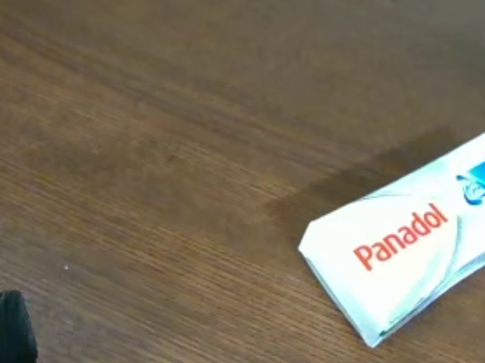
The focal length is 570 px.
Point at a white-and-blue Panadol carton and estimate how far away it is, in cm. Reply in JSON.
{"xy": [391, 249], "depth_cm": 23.0}
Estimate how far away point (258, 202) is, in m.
0.264
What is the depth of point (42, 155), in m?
0.253
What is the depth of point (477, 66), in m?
0.373
